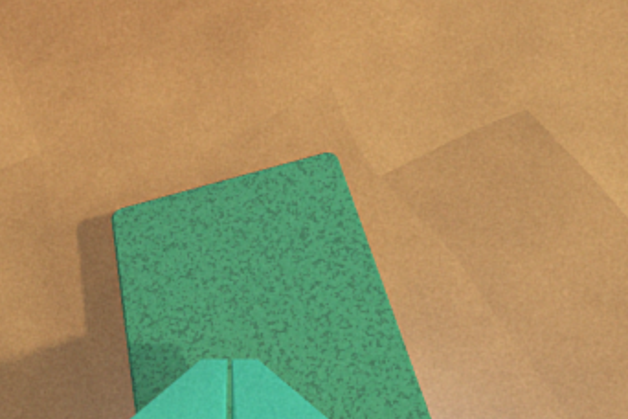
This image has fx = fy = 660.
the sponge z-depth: 0.16 meters
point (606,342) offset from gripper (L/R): 0.10 meters right
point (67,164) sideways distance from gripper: 0.06 meters left
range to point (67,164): 0.23 meters
